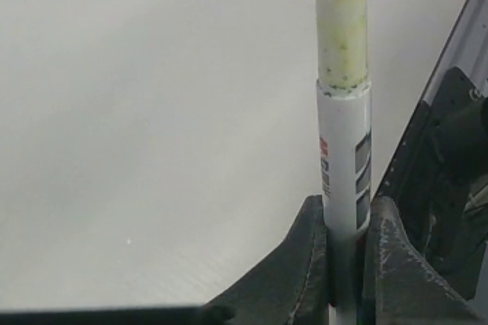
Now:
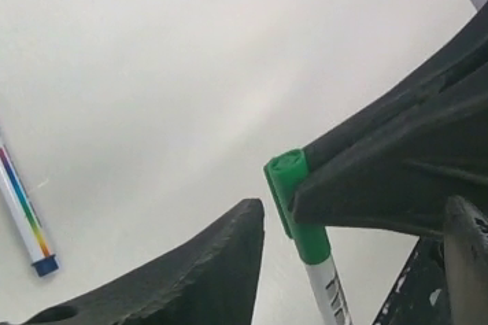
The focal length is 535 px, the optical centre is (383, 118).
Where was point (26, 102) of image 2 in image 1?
out of view
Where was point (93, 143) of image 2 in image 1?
out of view
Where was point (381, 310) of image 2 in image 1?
hidden
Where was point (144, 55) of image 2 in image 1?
[4, 26]
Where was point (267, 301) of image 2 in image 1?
[196, 291]
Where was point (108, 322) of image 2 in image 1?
on the gripper
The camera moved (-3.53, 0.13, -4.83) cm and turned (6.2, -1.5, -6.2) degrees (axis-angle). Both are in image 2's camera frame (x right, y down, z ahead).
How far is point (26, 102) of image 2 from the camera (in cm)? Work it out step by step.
In image 1: out of view, so can't triangulate
Depth ~ 27.4 cm
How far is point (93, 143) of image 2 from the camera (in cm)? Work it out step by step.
In image 1: out of view, so can't triangulate
Depth ~ 29.2 cm
